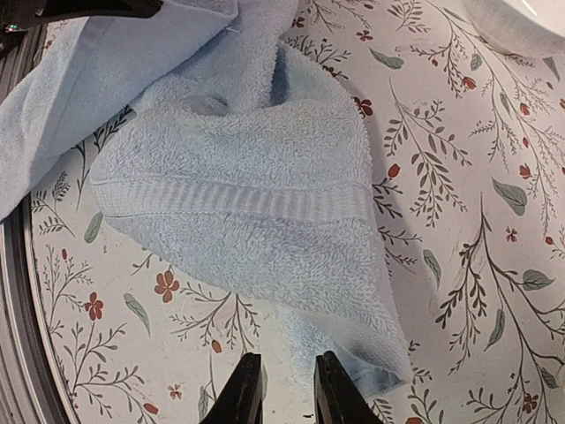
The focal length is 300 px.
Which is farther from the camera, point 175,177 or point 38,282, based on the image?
point 38,282

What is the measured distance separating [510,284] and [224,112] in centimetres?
21.1

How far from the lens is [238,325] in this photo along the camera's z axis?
0.538ft

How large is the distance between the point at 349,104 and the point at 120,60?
5.71 inches

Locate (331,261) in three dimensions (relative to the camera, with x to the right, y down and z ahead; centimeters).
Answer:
(1.8, 2.0, 11.4)

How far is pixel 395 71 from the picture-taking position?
19.0 cm

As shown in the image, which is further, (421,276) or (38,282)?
(38,282)

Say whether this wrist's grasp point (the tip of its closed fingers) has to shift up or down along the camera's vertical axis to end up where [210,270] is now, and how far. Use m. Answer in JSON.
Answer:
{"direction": "up", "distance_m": 0.025}

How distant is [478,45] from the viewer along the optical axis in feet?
0.623

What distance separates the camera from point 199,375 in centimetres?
15.9

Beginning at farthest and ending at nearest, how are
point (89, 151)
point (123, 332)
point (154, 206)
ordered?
point (89, 151) → point (123, 332) → point (154, 206)

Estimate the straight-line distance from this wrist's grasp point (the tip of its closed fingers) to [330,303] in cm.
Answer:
3.0

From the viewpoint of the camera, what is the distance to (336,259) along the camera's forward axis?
11.5 centimetres

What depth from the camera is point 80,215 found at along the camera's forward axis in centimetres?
18.9

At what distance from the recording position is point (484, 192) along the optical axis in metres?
0.166

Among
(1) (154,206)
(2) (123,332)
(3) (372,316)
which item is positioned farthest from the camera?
(2) (123,332)

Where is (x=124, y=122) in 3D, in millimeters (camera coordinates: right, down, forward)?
(-122, -67, 202)

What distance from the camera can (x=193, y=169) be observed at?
155 millimetres

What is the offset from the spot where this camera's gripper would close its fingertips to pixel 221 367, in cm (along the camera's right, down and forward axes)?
(-3.9, 4.1, 6.6)

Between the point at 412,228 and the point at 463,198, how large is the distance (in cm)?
4.1

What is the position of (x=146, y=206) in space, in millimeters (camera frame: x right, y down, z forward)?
(-72, -2, 146)

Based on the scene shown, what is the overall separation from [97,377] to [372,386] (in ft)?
0.604

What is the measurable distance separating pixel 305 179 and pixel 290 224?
1.09 inches

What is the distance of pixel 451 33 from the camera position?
194 mm

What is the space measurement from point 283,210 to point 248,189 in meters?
0.023

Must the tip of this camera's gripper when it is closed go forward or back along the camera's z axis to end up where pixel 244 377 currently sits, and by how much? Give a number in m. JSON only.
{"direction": "back", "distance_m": 0.018}
